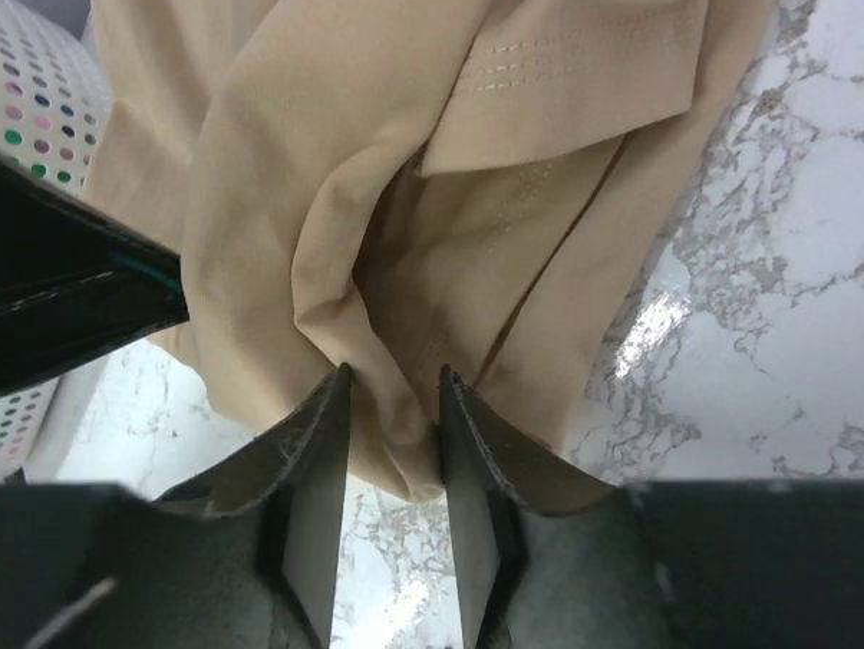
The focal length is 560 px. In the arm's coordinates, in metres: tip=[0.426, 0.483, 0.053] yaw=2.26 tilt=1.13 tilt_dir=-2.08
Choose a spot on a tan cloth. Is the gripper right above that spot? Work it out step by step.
Tan cloth: at (406, 128)
Where the gripper would land: (398, 383)
Gap right in the picture ≈ 0.021 m
Gap up in the picture ≈ 0.057 m
Picture right, in the arm's axes = (cos(yaw), sin(yaw)) = (cos(2.26), sin(2.26)) = (-0.636, 0.772)
Picture up, in the arm's axes = (-sin(yaw), cos(yaw)) = (-0.772, -0.636)
Move = gap right × picture right + gap up × picture up = 0.021 × (-0.636, 0.772) + 0.057 × (-0.772, -0.636) = (-0.057, -0.020) m
Goal = tip + move = (0.426, 0.483) + (-0.057, -0.020) = (0.369, 0.463) m
Distance to move = √((-0.057)² + (-0.020)²) = 0.060 m
Lined up (within 0.02 m)? 0.060 ≥ 0.02, so no
